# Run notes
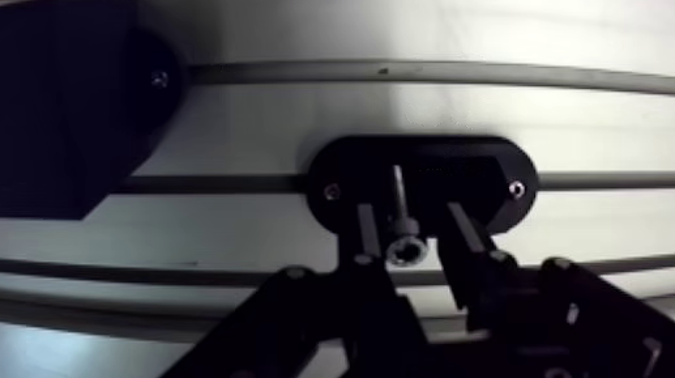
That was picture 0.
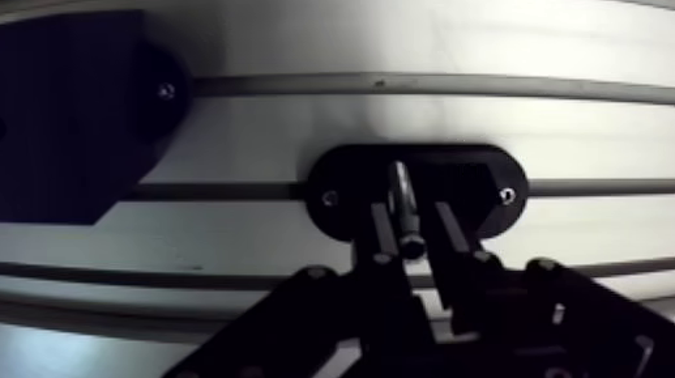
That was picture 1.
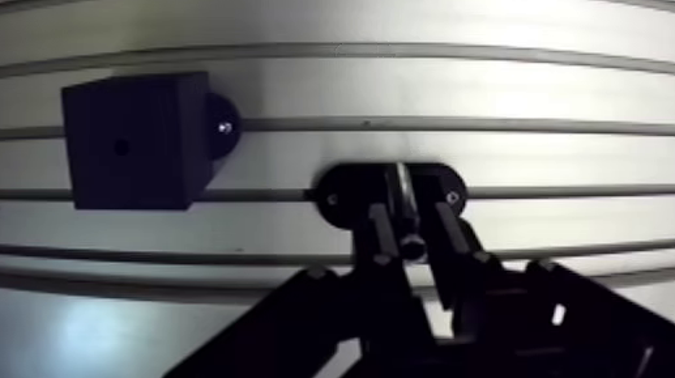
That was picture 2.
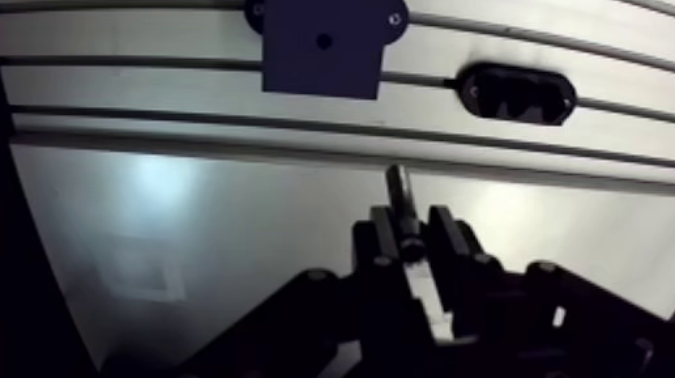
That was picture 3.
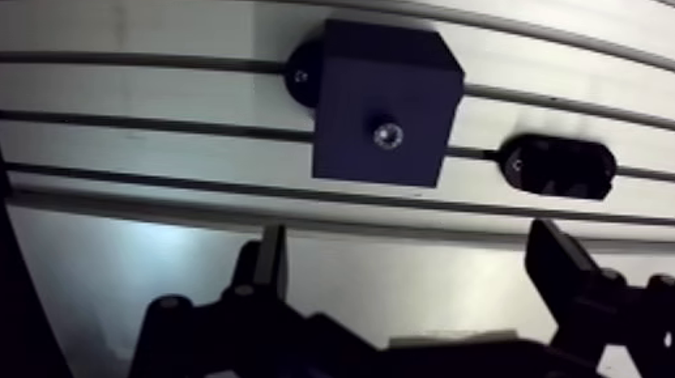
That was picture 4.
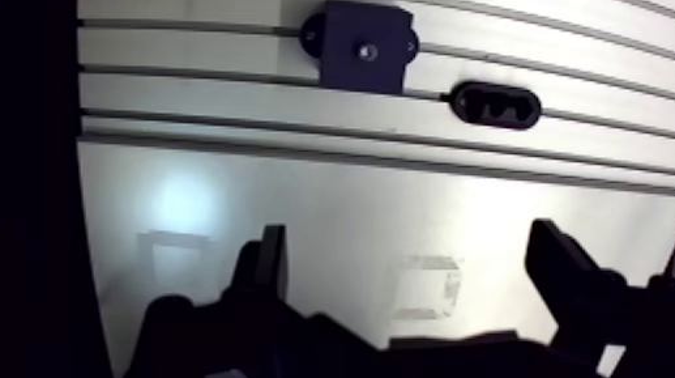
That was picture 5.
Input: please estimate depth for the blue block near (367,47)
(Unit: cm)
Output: Approx. 41.8 cm
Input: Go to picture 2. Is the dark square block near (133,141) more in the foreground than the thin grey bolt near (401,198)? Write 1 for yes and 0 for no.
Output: 0
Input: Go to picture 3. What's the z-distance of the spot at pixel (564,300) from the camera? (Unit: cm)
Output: Approx. 12.1 cm
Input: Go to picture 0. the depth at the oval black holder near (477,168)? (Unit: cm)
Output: Approx. 21.1 cm
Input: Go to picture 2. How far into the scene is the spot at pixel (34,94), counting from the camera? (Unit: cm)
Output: Approx. 32.2 cm
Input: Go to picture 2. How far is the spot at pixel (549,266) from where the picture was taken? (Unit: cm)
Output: Approx. 13.4 cm
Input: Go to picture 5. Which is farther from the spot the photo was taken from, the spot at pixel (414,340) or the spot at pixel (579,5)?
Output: The spot at pixel (414,340)
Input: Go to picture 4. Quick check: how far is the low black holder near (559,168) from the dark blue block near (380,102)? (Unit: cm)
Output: Approx. 16.6 cm
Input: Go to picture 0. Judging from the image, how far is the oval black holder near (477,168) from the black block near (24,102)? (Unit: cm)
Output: Approx. 17.8 cm
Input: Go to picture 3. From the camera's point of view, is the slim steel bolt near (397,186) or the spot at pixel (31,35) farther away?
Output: The spot at pixel (31,35)
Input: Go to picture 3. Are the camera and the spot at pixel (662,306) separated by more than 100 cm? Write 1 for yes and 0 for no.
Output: 0
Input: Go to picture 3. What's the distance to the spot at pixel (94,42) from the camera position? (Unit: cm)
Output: Approx. 36.1 cm
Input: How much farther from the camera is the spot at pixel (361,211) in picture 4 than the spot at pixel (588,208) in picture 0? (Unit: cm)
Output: 16.4 cm
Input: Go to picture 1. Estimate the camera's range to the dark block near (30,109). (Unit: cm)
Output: Approx. 14.7 cm
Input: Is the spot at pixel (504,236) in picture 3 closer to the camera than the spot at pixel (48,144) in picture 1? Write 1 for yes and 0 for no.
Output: 0
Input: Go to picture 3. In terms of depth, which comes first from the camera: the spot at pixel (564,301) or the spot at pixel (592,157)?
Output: The spot at pixel (564,301)
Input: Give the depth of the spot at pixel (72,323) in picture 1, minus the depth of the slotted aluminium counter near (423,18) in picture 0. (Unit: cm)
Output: 5.8 cm
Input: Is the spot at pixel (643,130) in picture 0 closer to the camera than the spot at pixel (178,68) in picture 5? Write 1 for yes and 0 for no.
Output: 1
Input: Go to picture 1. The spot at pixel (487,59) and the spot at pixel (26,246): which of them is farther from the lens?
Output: The spot at pixel (26,246)
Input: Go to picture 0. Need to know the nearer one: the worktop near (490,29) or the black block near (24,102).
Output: The black block
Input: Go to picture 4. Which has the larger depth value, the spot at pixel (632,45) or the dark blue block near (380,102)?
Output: The spot at pixel (632,45)
